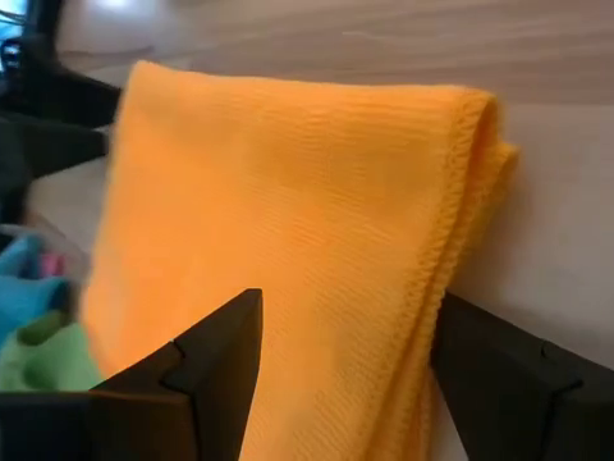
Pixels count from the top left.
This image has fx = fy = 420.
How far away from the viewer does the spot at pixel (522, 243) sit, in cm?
Approx. 9.3 cm
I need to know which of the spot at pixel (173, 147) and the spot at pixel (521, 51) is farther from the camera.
The spot at pixel (173, 147)
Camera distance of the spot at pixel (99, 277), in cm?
Approx. 23.2 cm
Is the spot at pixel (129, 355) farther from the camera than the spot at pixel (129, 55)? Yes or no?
No
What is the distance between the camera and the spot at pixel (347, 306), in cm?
Approx. 11.0 cm
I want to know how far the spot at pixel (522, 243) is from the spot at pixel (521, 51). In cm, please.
Approx. 4.6 cm
